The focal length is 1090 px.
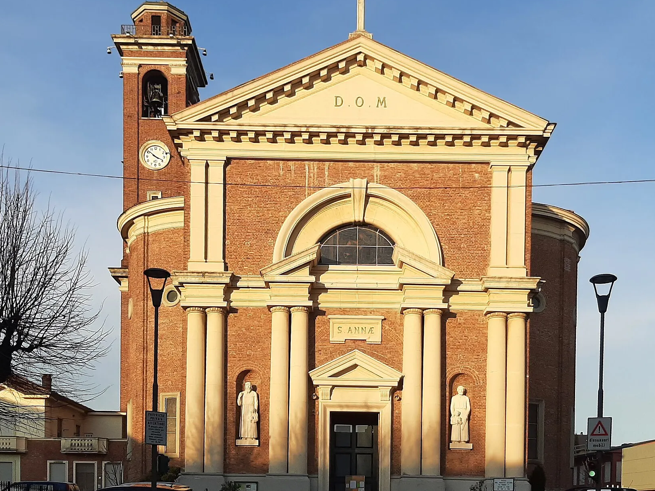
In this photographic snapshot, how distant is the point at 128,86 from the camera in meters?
55.9

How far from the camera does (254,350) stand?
3400 cm

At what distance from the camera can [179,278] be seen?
1328 inches

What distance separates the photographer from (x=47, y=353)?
2802cm

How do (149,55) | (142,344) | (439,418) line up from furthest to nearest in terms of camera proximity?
(149,55) → (142,344) → (439,418)

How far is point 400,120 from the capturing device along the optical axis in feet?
113

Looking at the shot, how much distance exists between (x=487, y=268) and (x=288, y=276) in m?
6.28

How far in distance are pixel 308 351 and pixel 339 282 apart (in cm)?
236

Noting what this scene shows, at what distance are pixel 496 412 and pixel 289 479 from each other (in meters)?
6.64

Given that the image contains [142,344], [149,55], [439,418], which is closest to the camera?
[439,418]

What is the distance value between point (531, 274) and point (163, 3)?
97.2 ft

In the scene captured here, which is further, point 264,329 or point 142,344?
point 142,344

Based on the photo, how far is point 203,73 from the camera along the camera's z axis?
63485 millimetres

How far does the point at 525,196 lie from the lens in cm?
3416

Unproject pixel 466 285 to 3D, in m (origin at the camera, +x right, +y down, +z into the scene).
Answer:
(4.34, 1.24, 33.88)

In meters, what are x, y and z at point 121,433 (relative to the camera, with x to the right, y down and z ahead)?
(-9.48, 8.69, 50.46)

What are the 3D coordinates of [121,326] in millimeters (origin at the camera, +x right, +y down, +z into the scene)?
(-9117, 3598, 48388)

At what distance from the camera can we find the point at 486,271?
1340 inches

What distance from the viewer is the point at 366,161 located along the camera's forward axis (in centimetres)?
3457

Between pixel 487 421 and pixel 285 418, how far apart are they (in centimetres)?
621

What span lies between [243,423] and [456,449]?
6595 mm

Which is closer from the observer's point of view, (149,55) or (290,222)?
(290,222)
